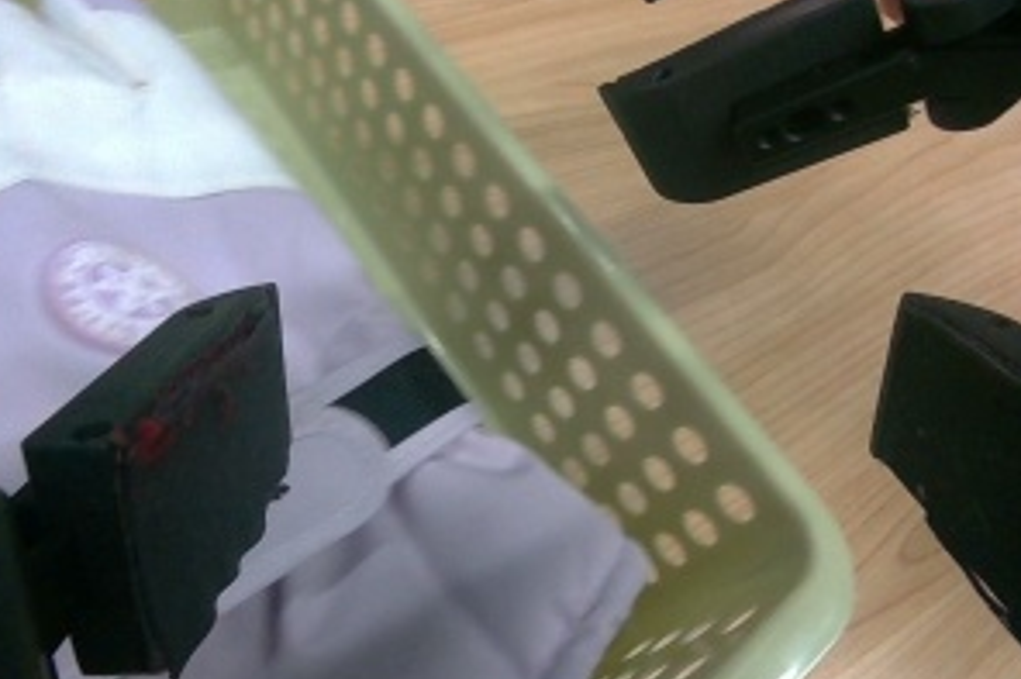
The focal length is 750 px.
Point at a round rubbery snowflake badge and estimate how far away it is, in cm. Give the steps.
Location: (115, 291)
Edges: (70, 329), (143, 256)
Size in pixels = √((143 − 70)² + (329 − 256)²) = 103 px
Actual size ≈ 2.2 cm
Distance from the camera = focal length × actual size ÷ size in pixels = 750 × 2.2 ÷ 103 = 16.0 cm
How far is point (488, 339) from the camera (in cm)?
21.2
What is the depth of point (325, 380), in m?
0.163
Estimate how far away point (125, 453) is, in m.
0.063
